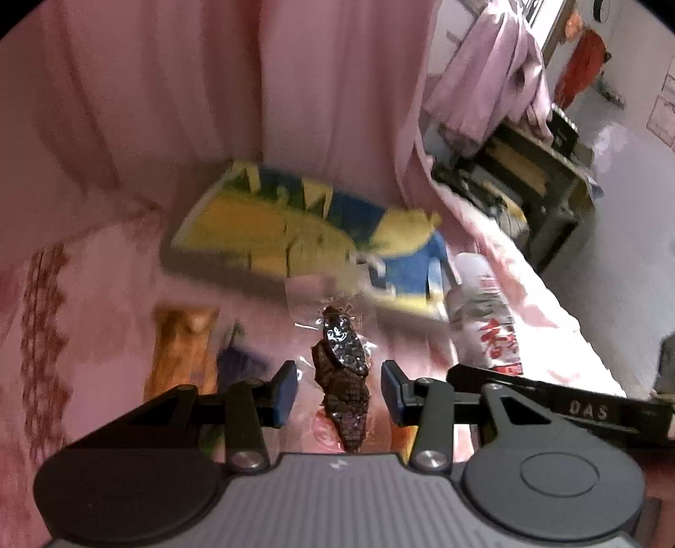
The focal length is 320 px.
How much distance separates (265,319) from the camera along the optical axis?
0.976 feet

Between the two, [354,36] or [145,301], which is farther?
[354,36]

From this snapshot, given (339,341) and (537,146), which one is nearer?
(339,341)

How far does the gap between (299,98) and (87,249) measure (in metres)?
0.335

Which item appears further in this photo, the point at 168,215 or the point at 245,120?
the point at 245,120

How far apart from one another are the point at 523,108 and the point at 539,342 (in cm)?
66.1

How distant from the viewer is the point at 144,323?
9.31 inches

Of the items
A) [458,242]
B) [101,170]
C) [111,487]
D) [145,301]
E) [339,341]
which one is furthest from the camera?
[458,242]

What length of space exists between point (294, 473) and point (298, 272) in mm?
309

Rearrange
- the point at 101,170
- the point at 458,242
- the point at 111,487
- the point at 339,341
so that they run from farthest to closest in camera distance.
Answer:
1. the point at 458,242
2. the point at 101,170
3. the point at 339,341
4. the point at 111,487

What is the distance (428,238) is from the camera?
49.3cm

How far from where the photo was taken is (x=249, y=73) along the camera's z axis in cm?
34.5

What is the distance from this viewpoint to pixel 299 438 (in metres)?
0.226

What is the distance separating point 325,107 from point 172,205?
26.0 cm

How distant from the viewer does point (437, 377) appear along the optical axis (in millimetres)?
325

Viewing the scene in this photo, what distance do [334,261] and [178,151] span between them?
274mm

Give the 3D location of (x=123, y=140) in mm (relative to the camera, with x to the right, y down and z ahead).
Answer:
(-270, -189, 285)

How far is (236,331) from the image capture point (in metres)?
0.267

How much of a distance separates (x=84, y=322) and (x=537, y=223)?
38.41 inches

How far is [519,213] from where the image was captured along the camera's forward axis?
0.683m

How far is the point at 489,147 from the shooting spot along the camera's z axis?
2.742ft

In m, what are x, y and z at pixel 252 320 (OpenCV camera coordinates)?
(-0.084, 0.026, 0.291)

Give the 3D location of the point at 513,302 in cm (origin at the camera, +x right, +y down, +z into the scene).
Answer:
(29.6, 1.7, 48.0)
